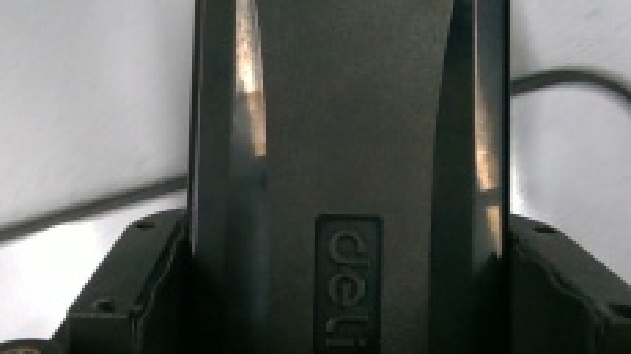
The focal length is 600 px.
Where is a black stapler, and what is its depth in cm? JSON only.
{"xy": [349, 220], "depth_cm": 7.8}
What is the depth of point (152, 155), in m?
0.122
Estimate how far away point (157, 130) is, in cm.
12.2
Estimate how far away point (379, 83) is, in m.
0.078
